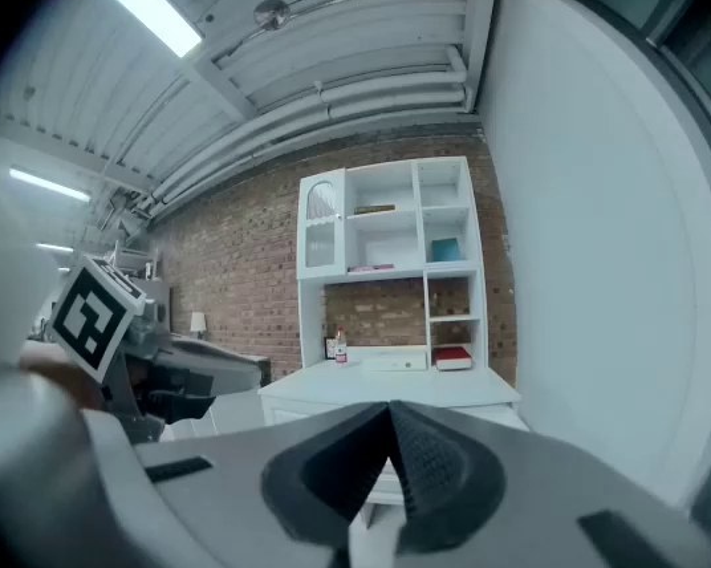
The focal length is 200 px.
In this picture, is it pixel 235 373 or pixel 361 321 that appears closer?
pixel 235 373

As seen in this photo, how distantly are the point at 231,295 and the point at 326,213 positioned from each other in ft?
4.175

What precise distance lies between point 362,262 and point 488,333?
37.70 inches

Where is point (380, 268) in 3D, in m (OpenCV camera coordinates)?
(0.127, -0.081, 1.040)

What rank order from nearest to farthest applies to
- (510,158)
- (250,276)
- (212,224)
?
(510,158)
(250,276)
(212,224)

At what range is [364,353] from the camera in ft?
3.980

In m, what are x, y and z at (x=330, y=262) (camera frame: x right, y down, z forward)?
(-0.137, -0.122, 1.118)

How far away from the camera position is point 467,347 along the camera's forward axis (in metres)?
1.045

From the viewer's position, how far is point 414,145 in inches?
55.51

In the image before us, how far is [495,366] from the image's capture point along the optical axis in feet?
3.420

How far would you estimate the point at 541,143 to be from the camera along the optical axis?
59.8 centimetres

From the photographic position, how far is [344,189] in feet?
3.746

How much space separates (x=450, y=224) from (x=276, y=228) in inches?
54.10

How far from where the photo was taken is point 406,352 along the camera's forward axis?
1036 mm

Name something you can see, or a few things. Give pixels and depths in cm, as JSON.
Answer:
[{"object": "desk", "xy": [393, 386], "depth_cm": 73.9}]

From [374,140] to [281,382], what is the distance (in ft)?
6.132

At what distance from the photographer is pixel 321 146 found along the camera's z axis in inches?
66.12

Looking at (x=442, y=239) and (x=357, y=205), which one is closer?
(x=442, y=239)
